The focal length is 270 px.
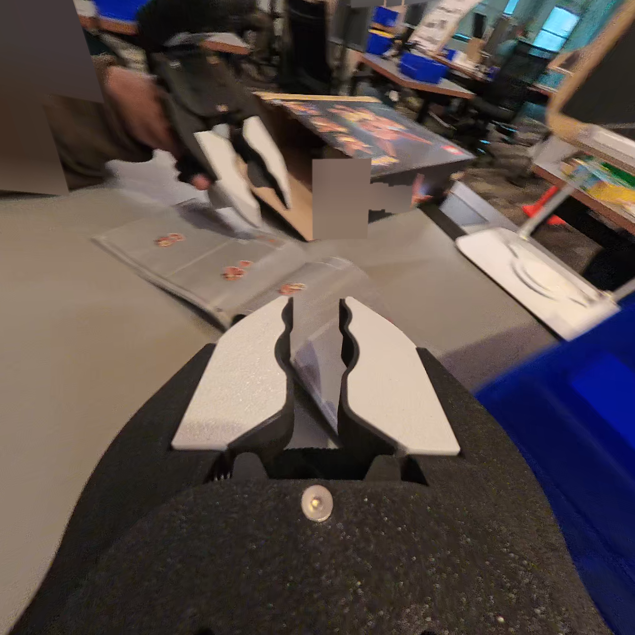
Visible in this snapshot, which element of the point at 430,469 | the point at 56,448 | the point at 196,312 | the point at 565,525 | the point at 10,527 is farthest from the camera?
the point at 196,312

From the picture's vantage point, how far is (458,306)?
0.327m

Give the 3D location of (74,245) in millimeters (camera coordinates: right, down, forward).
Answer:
(-235, -70, 258)

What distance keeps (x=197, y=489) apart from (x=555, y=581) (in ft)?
0.210

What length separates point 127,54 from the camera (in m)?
1.386

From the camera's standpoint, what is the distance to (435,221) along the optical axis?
445 mm

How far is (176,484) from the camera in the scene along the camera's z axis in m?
0.056

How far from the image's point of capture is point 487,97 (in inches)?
123.82

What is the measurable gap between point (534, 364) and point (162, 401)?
141 millimetres

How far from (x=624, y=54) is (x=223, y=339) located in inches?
21.41

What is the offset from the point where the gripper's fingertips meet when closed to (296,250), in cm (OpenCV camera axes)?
(-2.3, -6.5, 14.9)

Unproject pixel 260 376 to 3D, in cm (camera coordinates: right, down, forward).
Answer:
(-1.7, 1.8, 8.1)

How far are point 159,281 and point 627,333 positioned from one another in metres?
0.292

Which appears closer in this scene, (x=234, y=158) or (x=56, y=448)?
(x=56, y=448)

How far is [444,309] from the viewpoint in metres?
0.316

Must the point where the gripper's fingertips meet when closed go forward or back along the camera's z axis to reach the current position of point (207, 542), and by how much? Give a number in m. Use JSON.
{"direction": "back", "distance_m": 0.100}

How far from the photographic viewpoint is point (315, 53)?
1849 mm

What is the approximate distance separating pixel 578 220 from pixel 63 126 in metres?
1.885

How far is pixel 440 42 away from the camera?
2.027m

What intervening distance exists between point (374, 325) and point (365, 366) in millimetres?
24

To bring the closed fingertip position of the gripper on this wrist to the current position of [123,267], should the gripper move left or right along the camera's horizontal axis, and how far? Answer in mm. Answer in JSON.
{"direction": "left", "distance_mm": 185}

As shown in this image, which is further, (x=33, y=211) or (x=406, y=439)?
(x=33, y=211)

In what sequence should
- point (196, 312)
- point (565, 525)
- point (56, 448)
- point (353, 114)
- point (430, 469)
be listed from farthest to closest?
point (353, 114), point (196, 312), point (56, 448), point (565, 525), point (430, 469)

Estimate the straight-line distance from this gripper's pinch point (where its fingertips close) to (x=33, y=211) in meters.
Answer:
0.333

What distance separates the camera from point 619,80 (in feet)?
1.030

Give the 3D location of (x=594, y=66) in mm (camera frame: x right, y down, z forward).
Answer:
(341, -309, 329)

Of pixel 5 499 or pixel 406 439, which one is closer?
pixel 406 439
